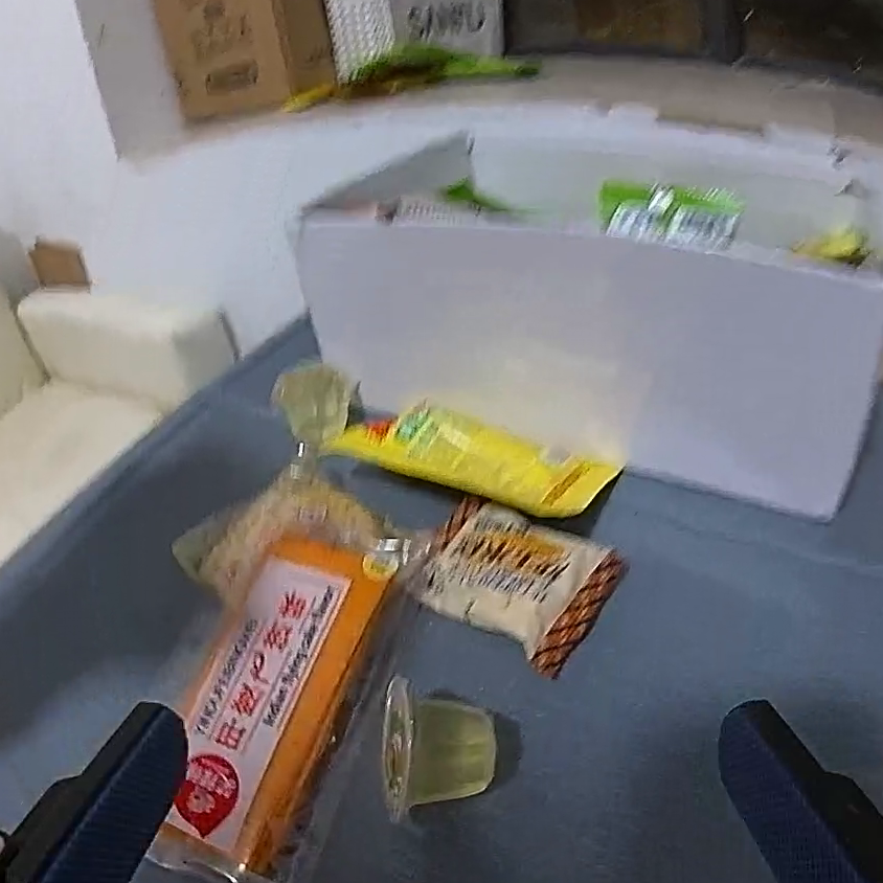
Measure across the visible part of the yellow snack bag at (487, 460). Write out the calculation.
Real span ≈ 11.5 cm
Opposite edges: (366, 423), (597, 495)
Apparent span = √((597 - 366)² + (495 - 423)²) = 242 px
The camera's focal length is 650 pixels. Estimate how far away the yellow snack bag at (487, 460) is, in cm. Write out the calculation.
Distance = focal length · real span / apparent span = 650 · 11.5 / 242 = 30.9 cm
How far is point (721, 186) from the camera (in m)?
0.35
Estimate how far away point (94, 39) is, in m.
0.62
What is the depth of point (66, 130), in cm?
76.0
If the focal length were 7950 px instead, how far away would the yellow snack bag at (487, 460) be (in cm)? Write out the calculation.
Distance = focal length · real span / apparent span = 7950 · 11.5 / 242 = 377.8 cm
